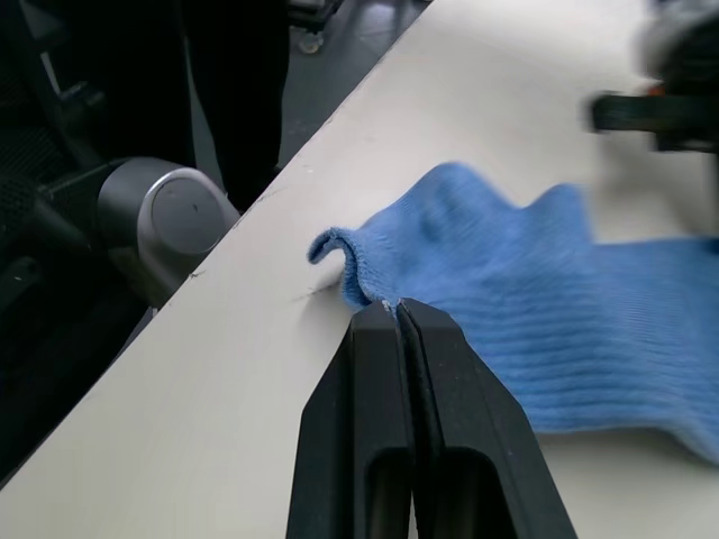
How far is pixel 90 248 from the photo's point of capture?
10.79 inches

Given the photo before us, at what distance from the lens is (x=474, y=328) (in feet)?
0.428

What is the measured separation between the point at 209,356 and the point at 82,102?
1.269 ft

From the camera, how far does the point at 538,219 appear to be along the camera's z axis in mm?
159

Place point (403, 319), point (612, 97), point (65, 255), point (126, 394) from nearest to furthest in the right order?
point (403, 319), point (126, 394), point (612, 97), point (65, 255)

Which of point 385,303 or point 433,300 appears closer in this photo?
point 385,303

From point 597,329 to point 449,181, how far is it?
0.229ft

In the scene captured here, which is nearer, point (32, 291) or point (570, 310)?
point (570, 310)

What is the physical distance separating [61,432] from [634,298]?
0.571 feet

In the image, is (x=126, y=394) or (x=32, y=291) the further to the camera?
(x=32, y=291)

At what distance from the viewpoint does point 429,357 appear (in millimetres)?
70

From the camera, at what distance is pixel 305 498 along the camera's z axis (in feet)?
0.181

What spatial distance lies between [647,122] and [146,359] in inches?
7.92

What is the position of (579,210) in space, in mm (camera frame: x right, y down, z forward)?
(84, -23, 166)

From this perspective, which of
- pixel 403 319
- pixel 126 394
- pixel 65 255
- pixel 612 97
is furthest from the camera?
pixel 65 255

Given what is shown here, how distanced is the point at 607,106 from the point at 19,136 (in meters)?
0.431

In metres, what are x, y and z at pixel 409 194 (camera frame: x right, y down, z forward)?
(0.019, -0.028, 0.164)

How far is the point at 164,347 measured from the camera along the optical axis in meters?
0.128

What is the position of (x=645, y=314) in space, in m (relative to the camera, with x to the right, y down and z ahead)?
(0.092, 0.014, 0.140)

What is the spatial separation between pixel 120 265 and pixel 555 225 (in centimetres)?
27.3

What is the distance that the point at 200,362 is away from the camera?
126 mm

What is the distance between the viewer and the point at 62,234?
248 millimetres

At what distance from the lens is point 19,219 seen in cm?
22.1
